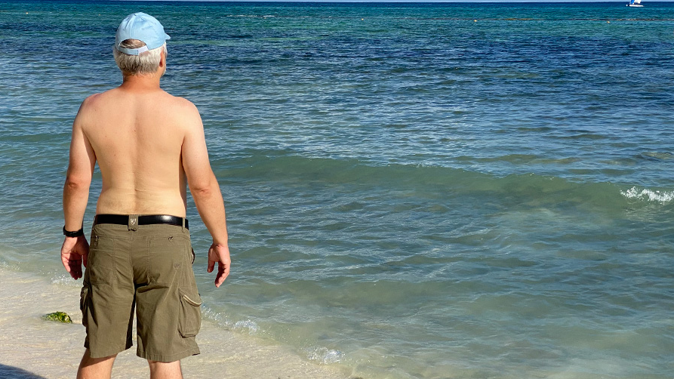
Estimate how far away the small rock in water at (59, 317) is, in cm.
491.4
